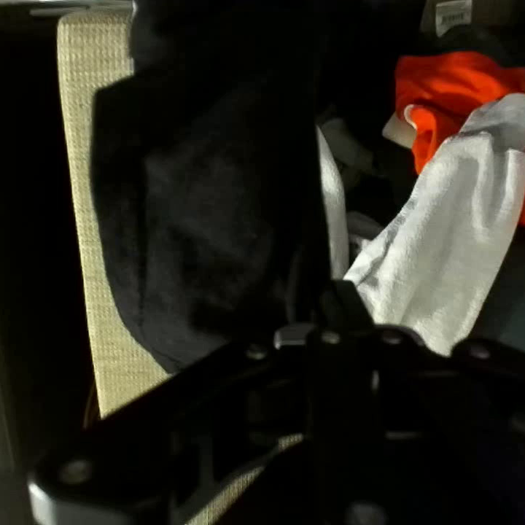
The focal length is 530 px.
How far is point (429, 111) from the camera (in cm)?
56.8
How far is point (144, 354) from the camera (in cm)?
68.3
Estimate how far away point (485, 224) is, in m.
0.501
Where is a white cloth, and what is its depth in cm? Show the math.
Location: (421, 274)
Edge pixels: (413, 189), (511, 237)
Apparent size = √((511 − 413)² + (237 − 189)²) = 109 px
Physical size ≈ 9.9 cm
Distance from the camera = focal length × physical size ÷ apparent size = 530 × 9.9 ÷ 109 = 48.1 cm
